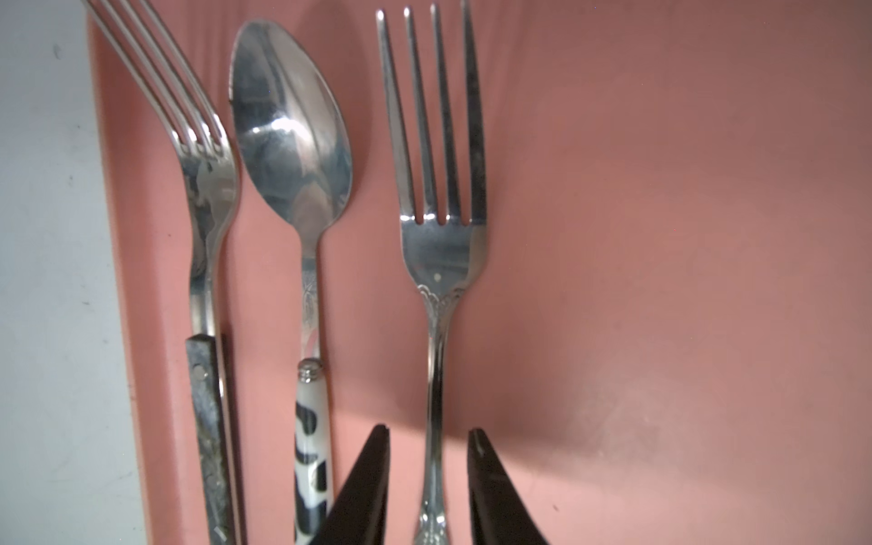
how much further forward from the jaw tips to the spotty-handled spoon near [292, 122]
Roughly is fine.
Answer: ~3 cm.
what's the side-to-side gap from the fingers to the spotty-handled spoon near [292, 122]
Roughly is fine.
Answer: 4 cm left.
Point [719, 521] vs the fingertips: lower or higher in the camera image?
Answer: Lower.
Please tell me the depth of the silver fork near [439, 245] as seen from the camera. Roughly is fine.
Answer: ~9 cm.
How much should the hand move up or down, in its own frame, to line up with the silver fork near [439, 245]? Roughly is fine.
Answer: 5 cm up.
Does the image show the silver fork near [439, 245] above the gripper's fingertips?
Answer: Yes.
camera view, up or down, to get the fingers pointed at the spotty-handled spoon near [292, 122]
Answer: Up.
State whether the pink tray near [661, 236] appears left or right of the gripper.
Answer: Right.
